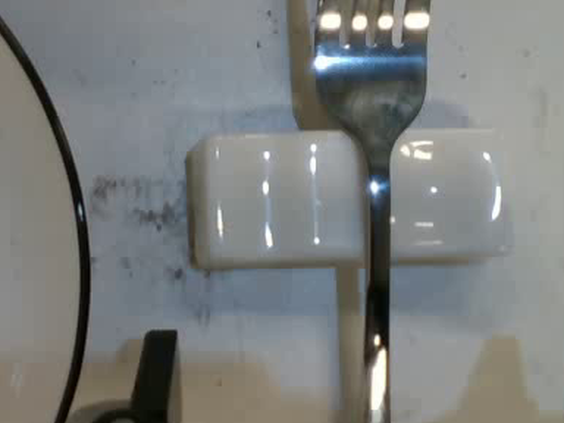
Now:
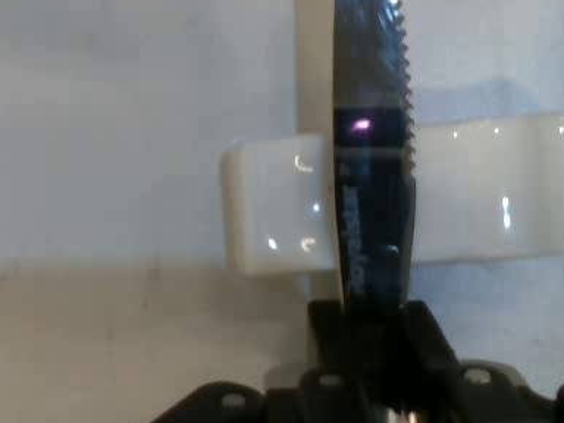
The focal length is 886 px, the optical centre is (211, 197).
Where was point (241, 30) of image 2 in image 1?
out of view
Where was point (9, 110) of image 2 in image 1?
out of view
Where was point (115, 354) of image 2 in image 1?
out of view
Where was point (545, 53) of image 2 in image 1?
out of view
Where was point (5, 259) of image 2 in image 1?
out of view
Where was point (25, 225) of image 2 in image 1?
out of view
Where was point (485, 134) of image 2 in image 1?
out of view
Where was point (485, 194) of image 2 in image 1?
out of view
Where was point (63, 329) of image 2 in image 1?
out of view
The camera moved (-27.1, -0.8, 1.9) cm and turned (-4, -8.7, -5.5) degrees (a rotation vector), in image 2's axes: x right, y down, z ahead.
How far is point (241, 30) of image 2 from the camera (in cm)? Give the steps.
Match in image 1: out of view, so can't triangulate
Depth ≈ 21.7 cm
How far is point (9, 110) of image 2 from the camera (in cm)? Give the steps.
Match in image 1: out of view, so can't triangulate
Depth ≈ 22.0 cm
